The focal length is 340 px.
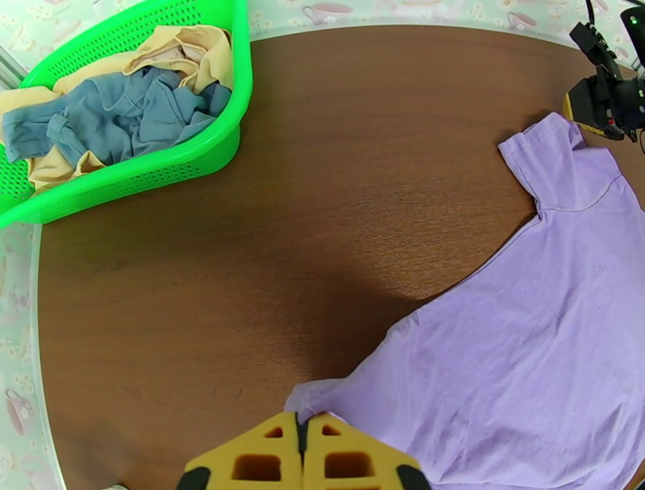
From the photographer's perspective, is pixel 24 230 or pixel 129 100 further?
pixel 24 230

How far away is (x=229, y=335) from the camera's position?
0.941 ft

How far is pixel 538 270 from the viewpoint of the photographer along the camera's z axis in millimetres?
265

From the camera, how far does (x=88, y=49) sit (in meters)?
0.310

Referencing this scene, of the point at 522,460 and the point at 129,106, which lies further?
the point at 129,106

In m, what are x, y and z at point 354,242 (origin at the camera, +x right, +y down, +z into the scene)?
(0.041, -0.010, 0.294)

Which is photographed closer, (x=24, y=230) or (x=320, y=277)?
(x=320, y=277)

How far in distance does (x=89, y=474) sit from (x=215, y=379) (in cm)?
23.1

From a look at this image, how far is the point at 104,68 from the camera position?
32.4 centimetres

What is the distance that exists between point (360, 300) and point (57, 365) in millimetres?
351

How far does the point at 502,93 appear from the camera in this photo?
31.6 cm

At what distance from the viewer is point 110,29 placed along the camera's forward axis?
295 mm

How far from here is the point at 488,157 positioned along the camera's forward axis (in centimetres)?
29.9

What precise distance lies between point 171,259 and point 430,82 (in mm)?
335

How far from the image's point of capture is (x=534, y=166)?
0.285 m

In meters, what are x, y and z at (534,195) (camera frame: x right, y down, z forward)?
(0.232, -0.060, 0.281)

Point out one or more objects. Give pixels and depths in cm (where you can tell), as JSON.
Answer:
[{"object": "slate-blue shirt", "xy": [121, 113], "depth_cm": 30.7}, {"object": "green mesh basket", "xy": [162, 174]}]

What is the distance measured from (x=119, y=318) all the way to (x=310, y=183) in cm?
23.3
